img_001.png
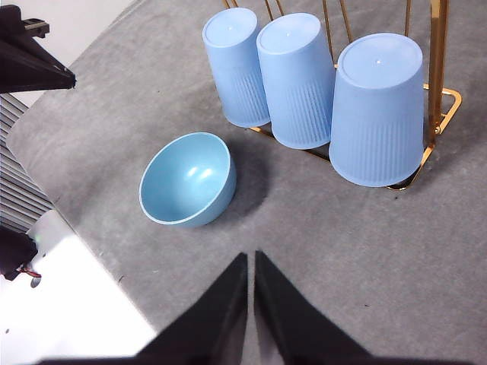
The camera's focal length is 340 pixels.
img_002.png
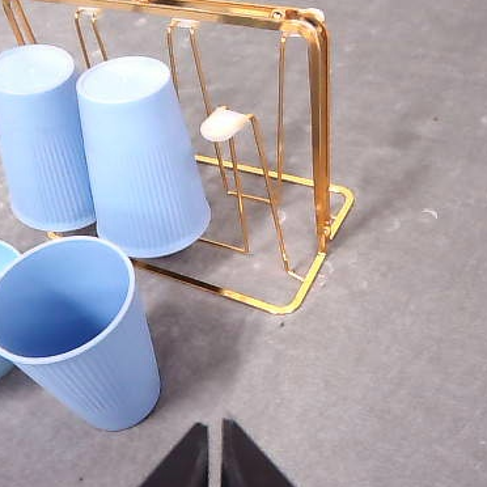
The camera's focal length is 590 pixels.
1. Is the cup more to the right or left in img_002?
Left.
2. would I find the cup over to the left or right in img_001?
Right.
